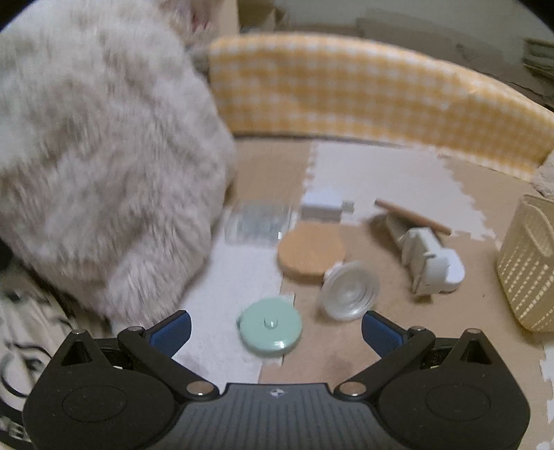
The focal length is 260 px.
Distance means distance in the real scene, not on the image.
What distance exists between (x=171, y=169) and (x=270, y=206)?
16.2 centimetres

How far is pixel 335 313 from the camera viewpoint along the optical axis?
0.204 m

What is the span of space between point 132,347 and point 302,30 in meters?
0.596

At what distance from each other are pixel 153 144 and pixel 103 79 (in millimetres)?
73

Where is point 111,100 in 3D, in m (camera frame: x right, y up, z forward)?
(-0.121, 0.112, 0.136)

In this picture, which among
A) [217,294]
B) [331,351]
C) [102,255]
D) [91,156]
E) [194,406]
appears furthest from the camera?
[217,294]

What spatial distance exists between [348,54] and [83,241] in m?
0.505

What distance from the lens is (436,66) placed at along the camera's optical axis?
32.8cm

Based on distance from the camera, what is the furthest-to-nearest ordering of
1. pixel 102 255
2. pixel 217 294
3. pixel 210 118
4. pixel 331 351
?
pixel 210 118 > pixel 217 294 > pixel 331 351 > pixel 102 255

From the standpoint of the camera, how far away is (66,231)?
0.412 feet

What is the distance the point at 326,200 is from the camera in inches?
11.88

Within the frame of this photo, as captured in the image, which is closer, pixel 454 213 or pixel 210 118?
pixel 210 118

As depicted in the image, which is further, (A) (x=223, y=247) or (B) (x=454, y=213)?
(B) (x=454, y=213)

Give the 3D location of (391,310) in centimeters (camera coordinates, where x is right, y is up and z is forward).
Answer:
(10.5, -5.3, 21.4)

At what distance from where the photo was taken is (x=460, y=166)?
43.8 cm

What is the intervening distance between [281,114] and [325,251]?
37.9 cm

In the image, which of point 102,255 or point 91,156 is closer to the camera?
point 91,156

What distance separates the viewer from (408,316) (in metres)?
0.208

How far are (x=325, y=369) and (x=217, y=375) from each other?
0.083 meters

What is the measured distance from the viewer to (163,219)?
0.192 metres

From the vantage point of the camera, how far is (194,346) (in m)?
0.199

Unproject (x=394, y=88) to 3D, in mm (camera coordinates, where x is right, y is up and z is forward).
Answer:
(230, 320, 390)

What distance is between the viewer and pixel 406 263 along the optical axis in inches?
9.63
